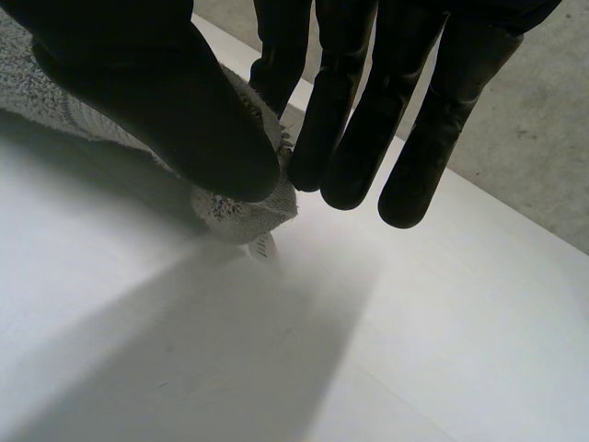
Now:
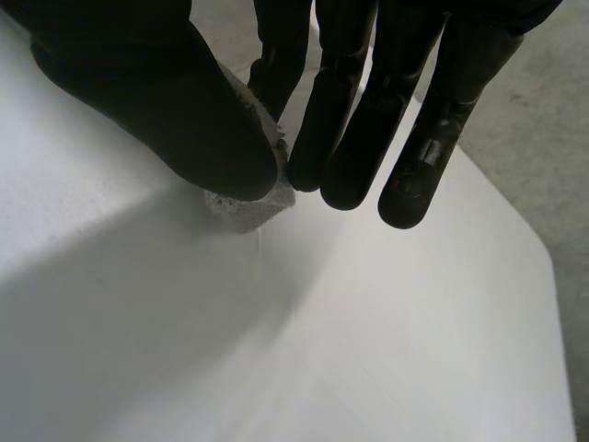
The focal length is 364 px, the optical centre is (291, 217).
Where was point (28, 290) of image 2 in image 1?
[167, 414]
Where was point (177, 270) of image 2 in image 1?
[298, 360]
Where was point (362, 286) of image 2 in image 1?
[470, 343]
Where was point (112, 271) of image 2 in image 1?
[239, 374]
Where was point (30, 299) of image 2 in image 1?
[171, 424]
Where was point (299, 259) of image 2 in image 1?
[402, 325]
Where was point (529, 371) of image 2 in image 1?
out of view
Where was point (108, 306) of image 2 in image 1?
[248, 416]
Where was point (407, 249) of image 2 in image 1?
[489, 295]
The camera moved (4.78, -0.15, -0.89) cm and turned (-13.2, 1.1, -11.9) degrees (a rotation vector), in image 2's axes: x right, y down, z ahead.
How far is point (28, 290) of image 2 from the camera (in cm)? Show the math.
In image 1: (167, 414)
Lens distortion: small
Without the rotation = (167, 414) rotated by (13.2, -1.1, 11.9) degrees = (143, 290)
Disparity in x = 143 − 28 = 115 px
Pixels from centre = 143 − 291 = -148 px
Depth = (focal length × move right − pixels from centre × move ahead) / disparity = (364 × 4.78 − (-148) × (-0.89)) / 115 = (1739.92 − 131.72) / 115 = 1608.2 / 115 = 14.0 cm
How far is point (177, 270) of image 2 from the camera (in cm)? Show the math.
In image 1: (298, 360)
Lens distortion: small
Without the rotation = (298, 360) rotated by (13.2, -1.1, 11.9) degrees = (271, 268)
Disparity in x = 271 − 177 = 94 px
Pixels from centre = 271 − 291 = -20 px
Depth = (focal length × move right − pixels from centre × move ahead) / disparity = (364 × 4.78 − (-20) × (-0.89)) / 94 = (1739.92 − 17.8) / 94 = 1722.12 / 94 = 18.3 cm
